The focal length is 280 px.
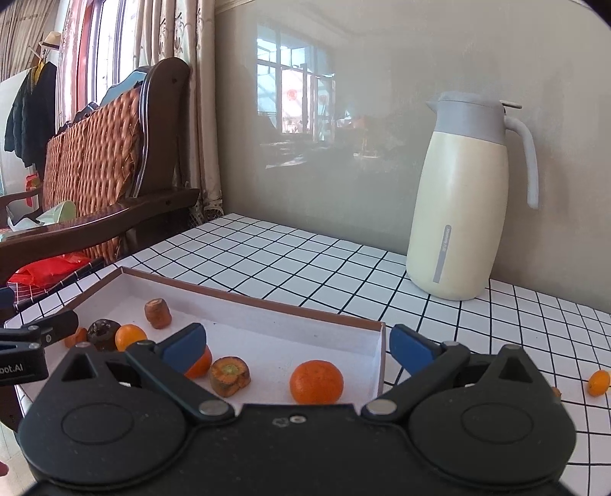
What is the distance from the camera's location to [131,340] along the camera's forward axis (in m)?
0.239

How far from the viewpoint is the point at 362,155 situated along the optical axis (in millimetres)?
483

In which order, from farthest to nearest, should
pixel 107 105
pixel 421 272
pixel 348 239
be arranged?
pixel 107 105 → pixel 348 239 → pixel 421 272

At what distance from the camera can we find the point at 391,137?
44.0cm

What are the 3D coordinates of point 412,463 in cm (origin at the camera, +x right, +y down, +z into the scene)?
(2.1, 3.7, 4.0)

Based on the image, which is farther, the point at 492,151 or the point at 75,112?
the point at 75,112

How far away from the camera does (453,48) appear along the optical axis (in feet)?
1.030

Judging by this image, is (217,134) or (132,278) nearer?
(132,278)

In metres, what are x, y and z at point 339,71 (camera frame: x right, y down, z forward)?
(0.075, -0.346, 0.438)

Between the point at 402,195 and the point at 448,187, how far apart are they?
170 millimetres

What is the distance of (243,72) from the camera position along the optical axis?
0.542 meters

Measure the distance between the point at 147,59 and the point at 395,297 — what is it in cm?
85.2

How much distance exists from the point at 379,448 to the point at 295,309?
0.735ft

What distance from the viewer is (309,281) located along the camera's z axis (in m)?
0.398

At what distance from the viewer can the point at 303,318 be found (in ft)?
0.880

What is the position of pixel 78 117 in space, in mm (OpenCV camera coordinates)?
(-1029, -669, 909)

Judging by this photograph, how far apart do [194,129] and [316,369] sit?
0.625 meters

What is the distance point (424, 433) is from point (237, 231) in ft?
1.776

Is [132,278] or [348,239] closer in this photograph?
[132,278]

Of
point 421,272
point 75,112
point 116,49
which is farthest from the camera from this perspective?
point 75,112

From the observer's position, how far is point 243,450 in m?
0.044

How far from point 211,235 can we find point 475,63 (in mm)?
573

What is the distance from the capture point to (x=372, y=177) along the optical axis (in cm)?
48.8
